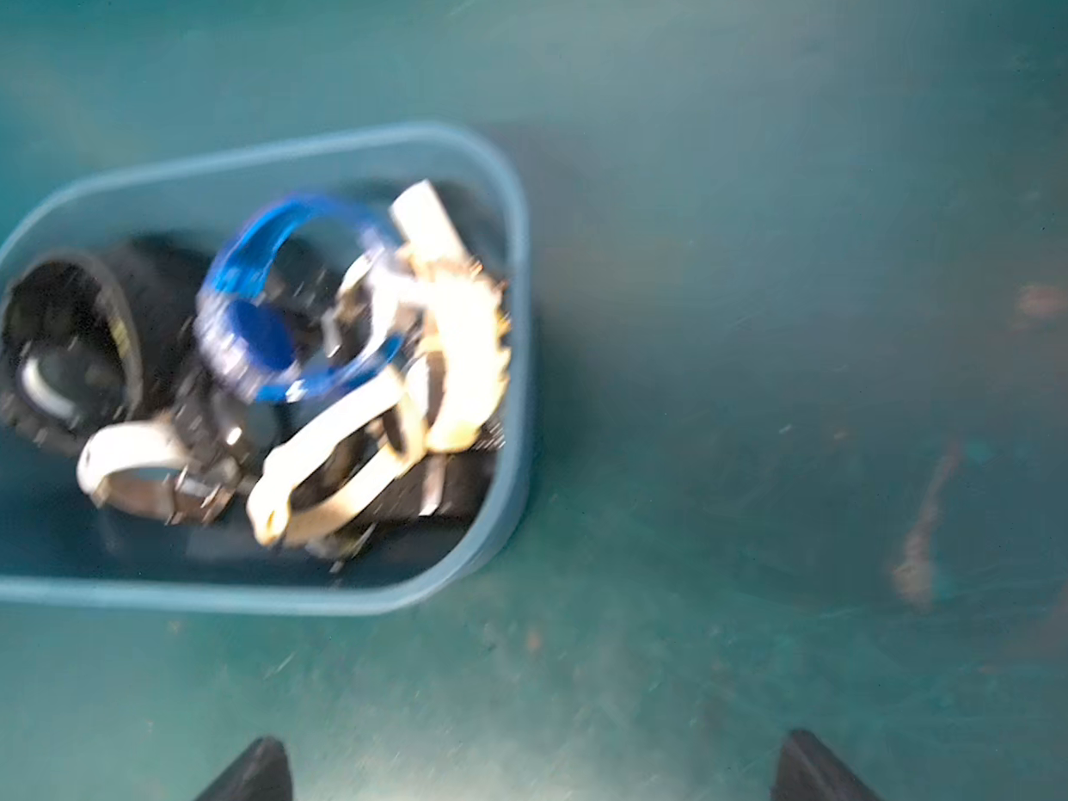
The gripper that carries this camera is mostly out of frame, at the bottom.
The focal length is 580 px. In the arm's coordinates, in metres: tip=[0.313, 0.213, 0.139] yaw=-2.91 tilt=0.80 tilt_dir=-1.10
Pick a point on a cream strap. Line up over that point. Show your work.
Cream strap: pixel (297, 459)
Where the gripper would land: (598, 715)
Offset right in the picture ~ -0.101 m
Offset up in the picture ~ 0.081 m
Picture right, in the arm's axes = (cos(yaw), sin(yaw)) = (cos(-2.91), sin(-2.91)) = (-0.973, -0.230)
Picture up, in the arm's axes = (-sin(yaw), cos(yaw)) = (0.230, -0.973)
Move = offset right * picture right + offset up * picture up = -0.101 * (-0.973, -0.230) + 0.081 * (0.230, -0.973) = (0.117, -0.056) m
Target = tip + move = (0.313, 0.213) + (0.117, -0.056) = (0.430, 0.157) m
Length of the move = sqrt(0.117**2 + (-0.056)**2) = 0.130 m
Lined up before the move (within 0.02 m)? 0.130 >= 0.02, so no
